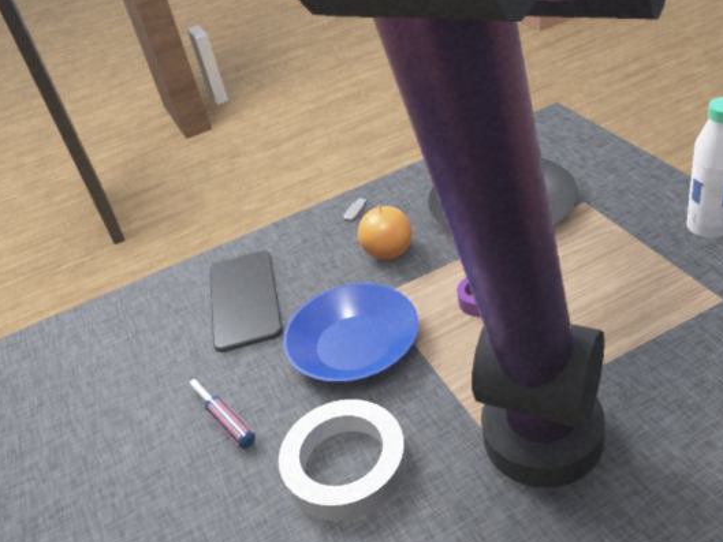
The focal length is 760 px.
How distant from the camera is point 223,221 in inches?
84.09

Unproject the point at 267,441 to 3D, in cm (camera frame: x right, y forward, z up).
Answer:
(-8.9, 72.7, -16.2)

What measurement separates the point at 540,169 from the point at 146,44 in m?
2.29

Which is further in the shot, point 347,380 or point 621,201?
point 621,201

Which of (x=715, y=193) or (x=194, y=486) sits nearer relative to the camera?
(x=194, y=486)

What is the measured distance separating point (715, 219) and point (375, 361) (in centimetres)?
40.2

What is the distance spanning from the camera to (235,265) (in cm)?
93.7

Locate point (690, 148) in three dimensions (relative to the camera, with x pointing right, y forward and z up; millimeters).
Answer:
(885, 2002, 330)

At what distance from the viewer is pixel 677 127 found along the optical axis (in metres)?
2.09

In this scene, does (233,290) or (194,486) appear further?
(233,290)

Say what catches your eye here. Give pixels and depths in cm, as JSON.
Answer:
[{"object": "screwdriver", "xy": [226, 418], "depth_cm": 73.5}, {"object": "plate", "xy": [350, 332], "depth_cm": 81.4}, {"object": "phone", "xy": [243, 302], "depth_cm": 87.9}]

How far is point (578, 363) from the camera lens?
1.841 feet

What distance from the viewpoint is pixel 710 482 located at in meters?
0.61

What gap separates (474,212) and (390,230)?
0.46 m

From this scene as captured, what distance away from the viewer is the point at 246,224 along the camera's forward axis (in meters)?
2.10

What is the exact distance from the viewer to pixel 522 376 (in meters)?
0.56

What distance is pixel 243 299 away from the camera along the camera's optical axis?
0.88 metres

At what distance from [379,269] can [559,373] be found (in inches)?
14.21
